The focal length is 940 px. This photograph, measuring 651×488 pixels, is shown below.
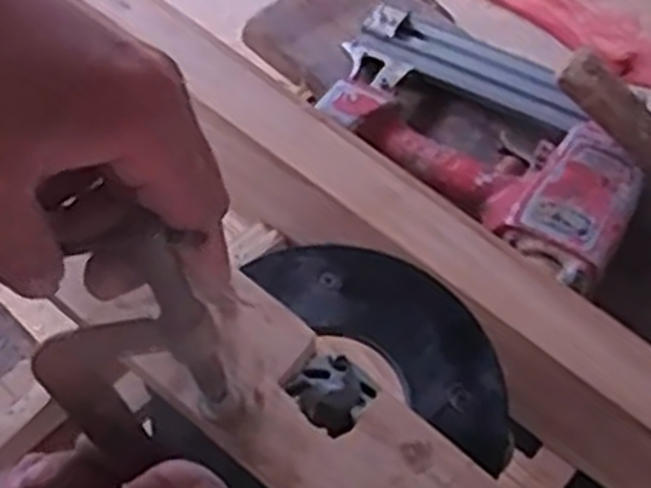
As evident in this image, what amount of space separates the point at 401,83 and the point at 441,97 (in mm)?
35

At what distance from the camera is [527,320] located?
0.557 m

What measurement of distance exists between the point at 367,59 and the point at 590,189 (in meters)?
0.226

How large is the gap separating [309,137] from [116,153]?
332 millimetres

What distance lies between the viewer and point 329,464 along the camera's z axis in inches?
14.98

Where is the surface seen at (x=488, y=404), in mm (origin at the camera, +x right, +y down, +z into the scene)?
(73, 72, 420)

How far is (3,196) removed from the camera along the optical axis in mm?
254

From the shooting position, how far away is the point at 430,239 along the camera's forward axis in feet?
1.883

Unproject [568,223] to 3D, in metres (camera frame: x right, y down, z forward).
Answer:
(0.164, -0.014, 0.635)

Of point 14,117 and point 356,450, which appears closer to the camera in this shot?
point 14,117

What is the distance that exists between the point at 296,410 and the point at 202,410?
39 millimetres

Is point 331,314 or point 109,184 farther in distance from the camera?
point 331,314

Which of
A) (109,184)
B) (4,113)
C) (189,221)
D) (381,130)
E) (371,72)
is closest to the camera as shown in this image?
(4,113)

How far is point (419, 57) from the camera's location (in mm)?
770

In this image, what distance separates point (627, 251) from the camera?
28.51 inches

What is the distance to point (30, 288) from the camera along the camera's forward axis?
0.300 m

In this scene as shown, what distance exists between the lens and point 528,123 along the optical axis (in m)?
0.758

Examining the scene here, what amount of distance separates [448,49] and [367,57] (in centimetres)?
6.7

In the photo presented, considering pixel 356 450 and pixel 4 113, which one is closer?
pixel 4 113

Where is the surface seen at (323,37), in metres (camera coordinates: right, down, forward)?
(-0.002, -0.175, 0.801)

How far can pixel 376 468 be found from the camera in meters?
0.381

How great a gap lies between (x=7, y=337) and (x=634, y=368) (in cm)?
41.4

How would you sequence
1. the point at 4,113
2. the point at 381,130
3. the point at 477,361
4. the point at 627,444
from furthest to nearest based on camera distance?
the point at 381,130
the point at 627,444
the point at 477,361
the point at 4,113
